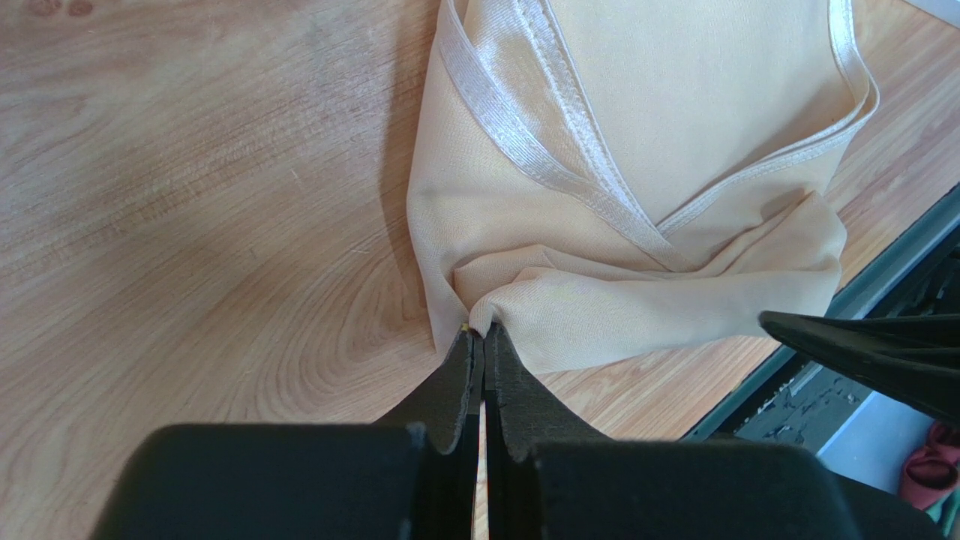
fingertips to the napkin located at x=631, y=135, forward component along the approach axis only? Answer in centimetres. 7.4
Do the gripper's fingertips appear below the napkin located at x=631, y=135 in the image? yes
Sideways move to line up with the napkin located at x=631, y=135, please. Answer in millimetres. right: 54
